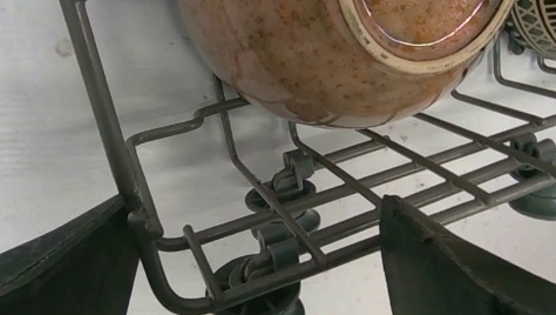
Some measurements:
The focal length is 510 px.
**depth from camera for point (405,140)
[millimeters]**
261 millimetres

**How much more remote from the camera is point (517,47) than point (0,171), in millimeters?**
67 millimetres

**Depth check: which is nearer the camera, point (43,287) or point (143,230)?**
Point (43,287)

**So how far away from us is point (530,230) in this picture, in millimeters?**
320 millimetres

